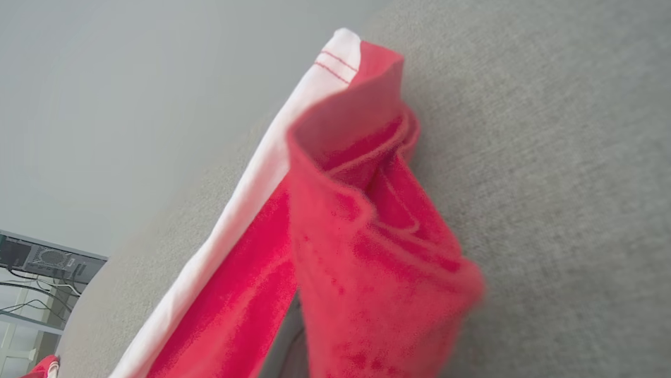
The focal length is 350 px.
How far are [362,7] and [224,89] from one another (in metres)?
0.236

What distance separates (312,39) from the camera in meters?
0.508

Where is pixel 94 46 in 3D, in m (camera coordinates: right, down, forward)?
(-0.320, -0.189, 0.476)

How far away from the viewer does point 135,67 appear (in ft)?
1.663

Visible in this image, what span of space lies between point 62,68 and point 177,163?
0.757 ft

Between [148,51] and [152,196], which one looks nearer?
[148,51]

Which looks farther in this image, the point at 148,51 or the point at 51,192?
the point at 51,192

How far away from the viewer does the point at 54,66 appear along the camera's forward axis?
19.27 inches

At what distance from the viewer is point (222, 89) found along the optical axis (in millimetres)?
555

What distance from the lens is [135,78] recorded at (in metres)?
0.522

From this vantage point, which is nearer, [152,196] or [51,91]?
[51,91]

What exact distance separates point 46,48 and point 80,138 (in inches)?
6.83

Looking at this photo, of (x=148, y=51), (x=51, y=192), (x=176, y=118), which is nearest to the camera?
(x=148, y=51)

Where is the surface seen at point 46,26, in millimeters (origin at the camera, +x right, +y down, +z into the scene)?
(-362, -204, 446)

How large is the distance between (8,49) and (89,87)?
9.9 cm

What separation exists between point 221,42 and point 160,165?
11.79 inches

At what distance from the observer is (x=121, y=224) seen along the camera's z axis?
32.41 inches

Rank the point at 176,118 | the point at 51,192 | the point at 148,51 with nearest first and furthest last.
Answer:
the point at 148,51, the point at 176,118, the point at 51,192

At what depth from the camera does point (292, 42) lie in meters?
0.507

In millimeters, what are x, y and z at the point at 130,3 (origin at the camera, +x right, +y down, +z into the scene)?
(-248, -224, 439)

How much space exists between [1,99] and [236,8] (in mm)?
387

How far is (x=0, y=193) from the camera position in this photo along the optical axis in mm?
682

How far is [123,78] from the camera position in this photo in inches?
20.37
